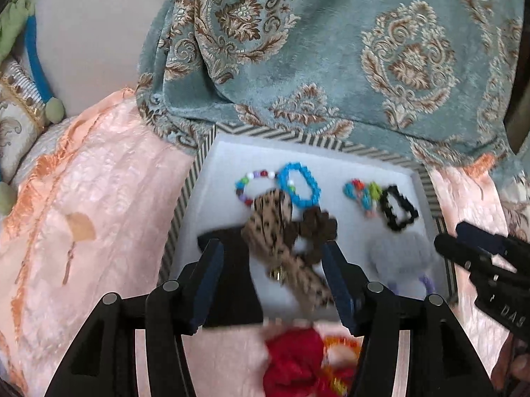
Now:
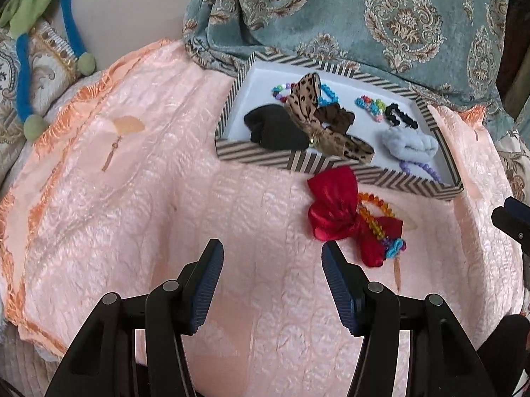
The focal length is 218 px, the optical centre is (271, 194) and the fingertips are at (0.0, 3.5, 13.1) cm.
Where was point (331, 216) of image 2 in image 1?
[290, 381]
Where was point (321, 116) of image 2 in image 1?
[294, 233]
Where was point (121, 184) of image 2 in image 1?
[82, 311]
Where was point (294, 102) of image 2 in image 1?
[256, 229]
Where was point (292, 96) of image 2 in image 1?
[253, 217]
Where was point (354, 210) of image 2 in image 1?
[317, 369]
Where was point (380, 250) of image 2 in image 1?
out of view
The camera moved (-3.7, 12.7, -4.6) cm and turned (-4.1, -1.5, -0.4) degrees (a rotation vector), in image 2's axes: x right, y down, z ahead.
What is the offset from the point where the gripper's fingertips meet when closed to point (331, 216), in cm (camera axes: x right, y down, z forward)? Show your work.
In image 1: (290, 381)
Lens distortion: too large to triangulate
Estimated depth ~ 18.8 cm
Right of the camera ~ 5.3 cm
Down from the camera ~ 2.0 cm
Offset = (right, down, depth) - fingertips = (5.3, 2.0, 18.8) - (0.0, 3.5, 13.1) = (5.3, -1.5, 5.7) cm
Between the fingers? no
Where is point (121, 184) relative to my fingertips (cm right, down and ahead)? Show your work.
In image 1: (82, 311)
Lens distortion: too large to triangulate
Estimated depth ~ 20.4 cm
Right of the camera ~ -16.9 cm
Down from the camera ~ -1.1 cm
Offset = (right, down, depth) - fingertips = (-16.9, -1.1, 20.4) - (0.0, 3.5, 13.1) = (-16.9, -4.6, 7.3) cm
Between the fingers? no
